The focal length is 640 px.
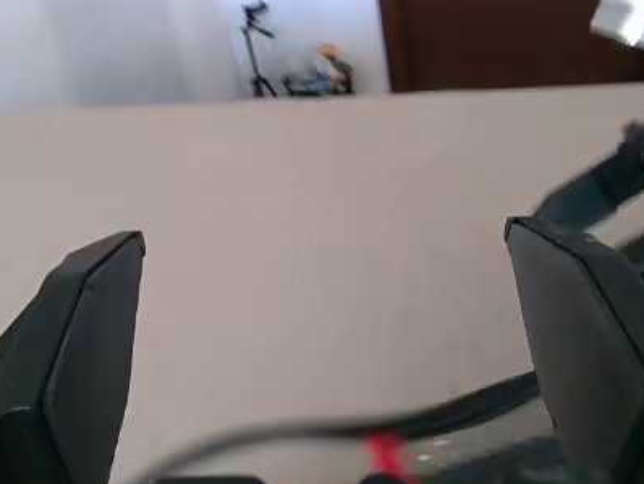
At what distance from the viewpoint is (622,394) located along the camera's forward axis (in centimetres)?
8.8

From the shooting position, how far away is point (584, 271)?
0.330 feet

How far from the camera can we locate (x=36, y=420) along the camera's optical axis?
7.6cm

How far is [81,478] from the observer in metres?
0.086

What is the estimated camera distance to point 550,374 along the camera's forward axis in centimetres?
11.0

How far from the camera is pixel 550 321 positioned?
11.1cm

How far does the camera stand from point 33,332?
0.088 m

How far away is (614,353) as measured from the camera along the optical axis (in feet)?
0.294

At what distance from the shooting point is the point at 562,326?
10.6 cm

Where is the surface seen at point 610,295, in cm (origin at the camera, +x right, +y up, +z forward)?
(4.1, -0.8, 9.5)
